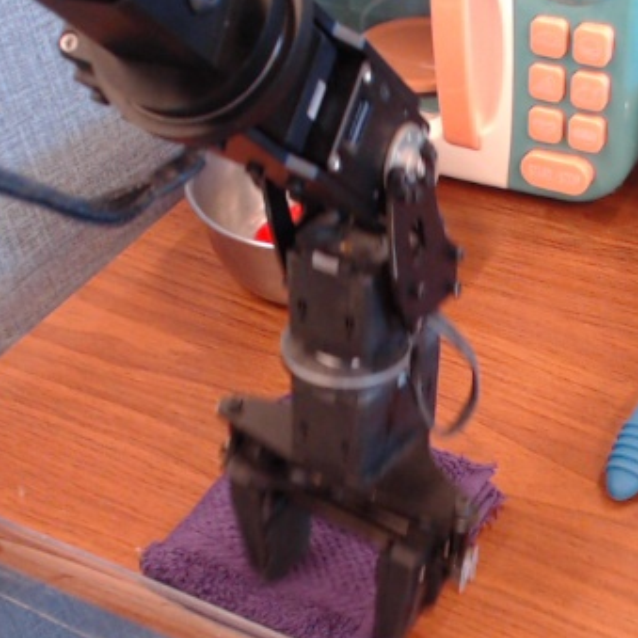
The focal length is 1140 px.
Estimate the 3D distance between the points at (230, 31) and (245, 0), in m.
0.007
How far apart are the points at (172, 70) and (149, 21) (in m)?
0.019
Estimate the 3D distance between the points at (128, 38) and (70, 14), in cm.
1.1
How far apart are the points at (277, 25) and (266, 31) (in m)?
0.004
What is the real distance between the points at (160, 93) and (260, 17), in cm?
2.6
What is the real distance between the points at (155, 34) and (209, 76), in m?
0.013
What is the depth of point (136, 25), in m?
0.214
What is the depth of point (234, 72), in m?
0.228
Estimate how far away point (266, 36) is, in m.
0.227
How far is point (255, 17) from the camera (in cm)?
22.3
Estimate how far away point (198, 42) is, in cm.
21.8
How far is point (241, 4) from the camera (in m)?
0.224
